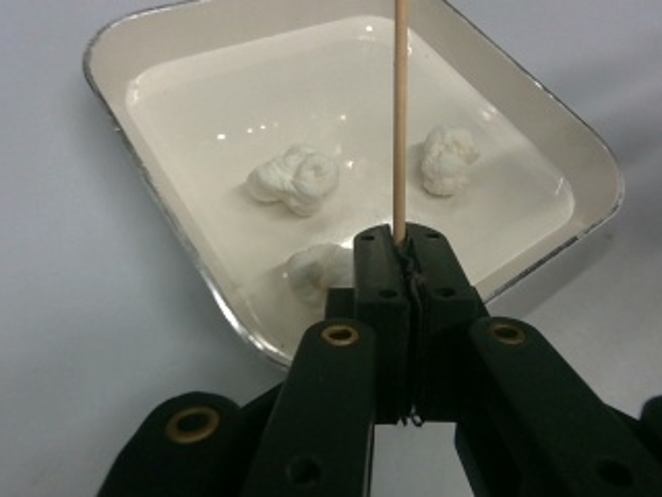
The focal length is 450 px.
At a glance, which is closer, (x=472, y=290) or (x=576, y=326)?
(x=472, y=290)

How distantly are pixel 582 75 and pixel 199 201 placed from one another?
0.20 m

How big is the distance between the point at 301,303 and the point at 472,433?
7.1cm

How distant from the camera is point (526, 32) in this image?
231 mm

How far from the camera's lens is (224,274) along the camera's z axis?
134mm

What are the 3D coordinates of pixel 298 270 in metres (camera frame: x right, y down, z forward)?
(-0.009, 0.006, 0.131)

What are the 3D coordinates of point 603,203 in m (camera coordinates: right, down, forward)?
(0.098, -0.016, 0.156)

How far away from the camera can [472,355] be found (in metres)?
0.07

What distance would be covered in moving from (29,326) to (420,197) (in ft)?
0.41

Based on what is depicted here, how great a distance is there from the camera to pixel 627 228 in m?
0.17

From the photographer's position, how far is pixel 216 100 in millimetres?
171

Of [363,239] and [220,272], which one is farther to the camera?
[220,272]

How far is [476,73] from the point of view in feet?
0.63

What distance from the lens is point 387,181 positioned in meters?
0.16

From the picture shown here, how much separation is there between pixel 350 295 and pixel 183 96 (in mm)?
119

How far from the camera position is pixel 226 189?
0.15m
